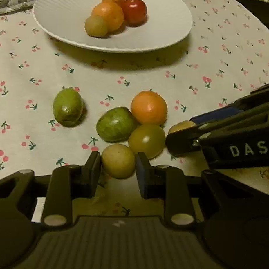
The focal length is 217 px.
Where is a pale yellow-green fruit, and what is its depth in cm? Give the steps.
Location: (118, 161)
Edge pixels: (118, 143), (118, 179)
Apparent span = 179 - 143 = 36 px
Physical span ~ 2.6 cm
Distance from the camera = focal length * physical span / apparent span = 217 * 2.6 / 36 = 15.7 cm
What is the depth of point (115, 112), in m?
0.182
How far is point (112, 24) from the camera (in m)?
0.262
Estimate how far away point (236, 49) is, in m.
0.301
